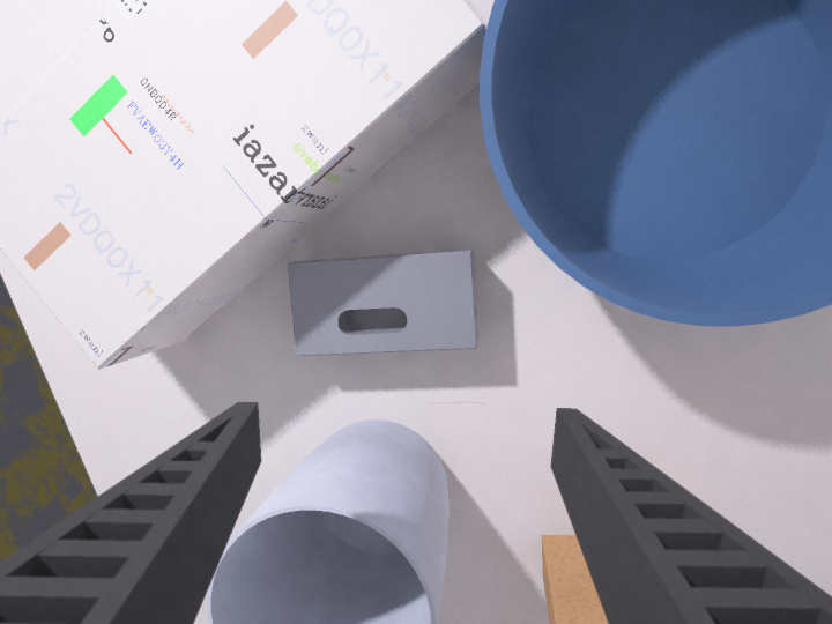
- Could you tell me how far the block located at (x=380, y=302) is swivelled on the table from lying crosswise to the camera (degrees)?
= 4
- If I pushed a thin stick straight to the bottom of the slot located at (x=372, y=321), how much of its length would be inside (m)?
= 0.014
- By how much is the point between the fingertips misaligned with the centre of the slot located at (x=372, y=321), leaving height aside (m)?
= 0.031
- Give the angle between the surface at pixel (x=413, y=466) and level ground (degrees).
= 88
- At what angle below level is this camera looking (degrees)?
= 80
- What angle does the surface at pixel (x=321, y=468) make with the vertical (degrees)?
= 1
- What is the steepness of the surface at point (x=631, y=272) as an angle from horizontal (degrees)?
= 72
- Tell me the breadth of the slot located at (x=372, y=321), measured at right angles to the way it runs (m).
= 0.010
